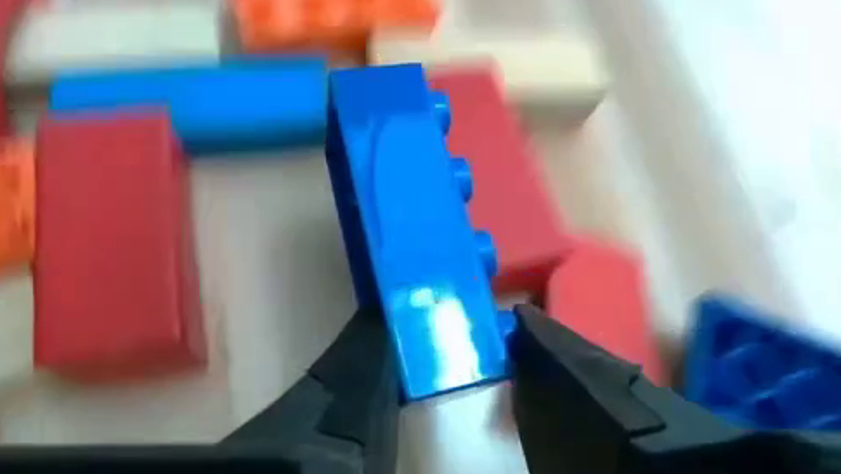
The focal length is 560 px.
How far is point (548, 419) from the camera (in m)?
0.08
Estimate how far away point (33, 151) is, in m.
0.14
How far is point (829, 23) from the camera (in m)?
0.23
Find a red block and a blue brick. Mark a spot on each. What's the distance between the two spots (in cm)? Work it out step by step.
Red block: at (118, 294), depth: about 11.8 cm
Blue brick: at (418, 254), depth: about 9.9 cm
Difference across the image: about 6.3 cm
Depth difference = 11.8 - 9.9 = 1.9 cm
Straight-line distance = sqrt(difference across the image^2 + depth difference^2) = sqrt(6.3^2 + 1.9^2) = 6.6 cm
